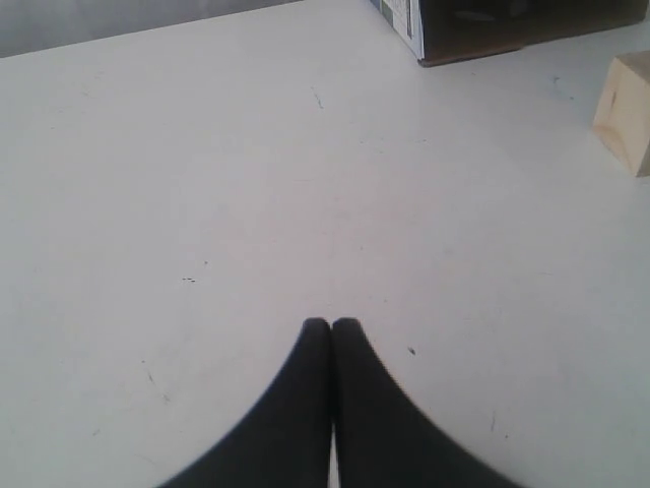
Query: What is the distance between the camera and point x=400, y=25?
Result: 0.506 m
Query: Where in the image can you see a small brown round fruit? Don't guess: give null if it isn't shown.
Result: null
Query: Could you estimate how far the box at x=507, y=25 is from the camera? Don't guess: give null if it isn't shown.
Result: 0.509 m
